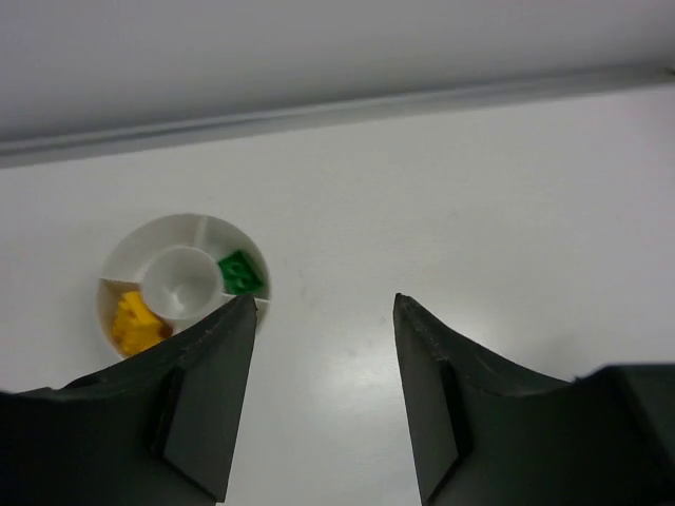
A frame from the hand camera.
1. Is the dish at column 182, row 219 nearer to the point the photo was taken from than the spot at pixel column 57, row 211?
Yes.
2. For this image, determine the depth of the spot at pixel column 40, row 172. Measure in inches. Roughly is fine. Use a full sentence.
From the viewpoint of this photo, the spot at pixel column 40, row 172 is 18 inches away.
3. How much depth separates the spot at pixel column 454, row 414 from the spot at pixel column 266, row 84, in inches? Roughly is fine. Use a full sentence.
Seen from the camera, the spot at pixel column 266, row 84 lies further off than the spot at pixel column 454, row 414 by about 17 inches.
